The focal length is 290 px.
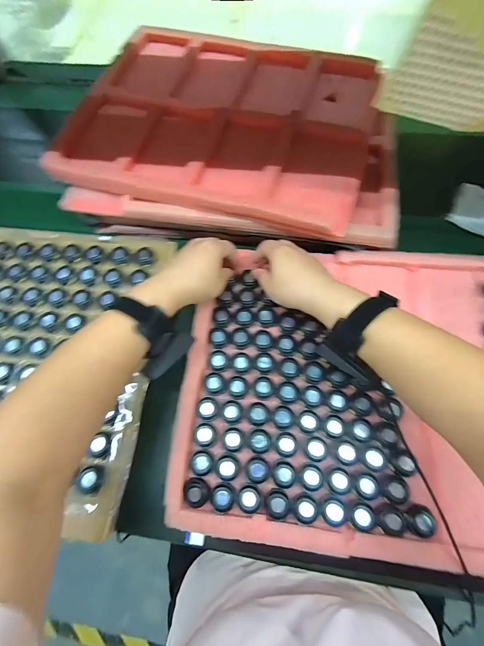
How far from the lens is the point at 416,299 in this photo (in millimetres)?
419

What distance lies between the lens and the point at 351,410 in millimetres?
361

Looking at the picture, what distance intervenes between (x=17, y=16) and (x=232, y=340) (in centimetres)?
116.2

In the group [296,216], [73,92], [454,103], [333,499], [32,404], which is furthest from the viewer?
[73,92]

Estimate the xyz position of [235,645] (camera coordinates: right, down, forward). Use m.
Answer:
(-0.005, 0.244, 0.222)

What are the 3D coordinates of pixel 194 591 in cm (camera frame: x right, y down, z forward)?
(-6.2, 35.2, 38.4)

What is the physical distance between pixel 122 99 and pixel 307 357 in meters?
0.52

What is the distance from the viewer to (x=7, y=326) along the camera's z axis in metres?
0.40

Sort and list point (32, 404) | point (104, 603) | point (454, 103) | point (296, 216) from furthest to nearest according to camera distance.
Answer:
point (104, 603) → point (296, 216) → point (454, 103) → point (32, 404)

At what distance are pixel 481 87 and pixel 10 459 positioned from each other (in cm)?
45.2

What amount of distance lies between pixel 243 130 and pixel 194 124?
0.271 feet

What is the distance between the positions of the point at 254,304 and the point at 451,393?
0.820ft

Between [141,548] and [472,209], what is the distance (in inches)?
50.79

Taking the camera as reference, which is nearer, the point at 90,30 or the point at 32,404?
the point at 32,404

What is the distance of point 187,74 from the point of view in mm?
514

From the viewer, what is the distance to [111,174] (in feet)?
1.40

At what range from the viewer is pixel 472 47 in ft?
0.69

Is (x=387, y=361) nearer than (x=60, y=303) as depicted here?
Yes

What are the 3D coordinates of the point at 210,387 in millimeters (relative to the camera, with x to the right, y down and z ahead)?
(-40, 83, 374)

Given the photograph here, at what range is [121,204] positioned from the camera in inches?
17.70

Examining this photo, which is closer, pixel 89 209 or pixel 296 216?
pixel 296 216

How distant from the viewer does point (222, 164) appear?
423 millimetres

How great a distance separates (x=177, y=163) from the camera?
1.415ft
